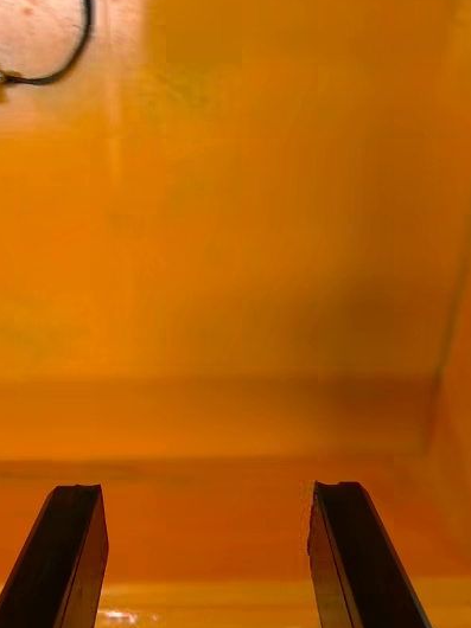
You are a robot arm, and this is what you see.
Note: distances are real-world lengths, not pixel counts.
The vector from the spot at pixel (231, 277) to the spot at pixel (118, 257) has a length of 5 cm.
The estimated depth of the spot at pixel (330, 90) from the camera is 17 cm.
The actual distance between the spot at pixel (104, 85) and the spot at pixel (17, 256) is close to 8 cm.
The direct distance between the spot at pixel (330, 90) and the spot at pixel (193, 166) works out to 6 cm.
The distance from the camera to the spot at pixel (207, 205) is 19 cm.
